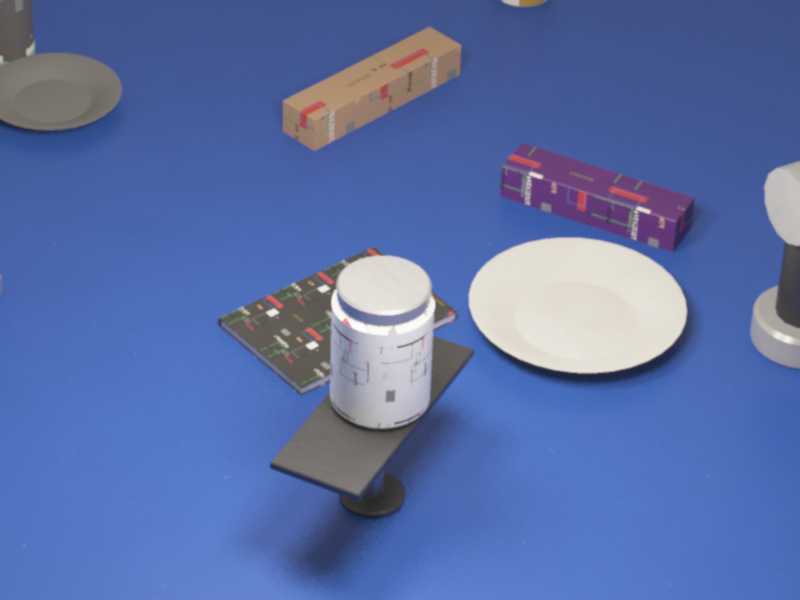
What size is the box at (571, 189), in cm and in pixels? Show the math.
True size ≈ 19.6 cm
Edge pixels: (502, 167), (690, 227)
Size in pixels = √((690 - 502)² + (227 - 167)²) = 197 px
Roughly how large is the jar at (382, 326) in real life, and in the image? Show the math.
True size ≈ 14.3 cm
Edge pixels: (378, 427), (385, 256)
Size in pixels = √((385 - 378)² + (427 - 256)²) = 171 px
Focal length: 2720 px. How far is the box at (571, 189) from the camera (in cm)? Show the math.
Depth = focal length · true size / size in pixels = 2720 · 19.6 / 197 = 270.6 cm
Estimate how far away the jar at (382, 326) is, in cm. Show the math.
Depth = focal length · true size / size in pixels = 2720 · 14.3 / 171 = 227.5 cm
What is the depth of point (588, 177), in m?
2.689
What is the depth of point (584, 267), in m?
2.620
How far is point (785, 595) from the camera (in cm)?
228.9
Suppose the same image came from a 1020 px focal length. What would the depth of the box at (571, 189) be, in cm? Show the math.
Depth = focal length · true size / size in pixels = 1020 · 19.6 / 197 = 101.5 cm
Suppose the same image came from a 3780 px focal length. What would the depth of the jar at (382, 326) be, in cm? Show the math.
Depth = focal length · true size / size in pixels = 3780 · 14.3 / 171 = 316.1 cm
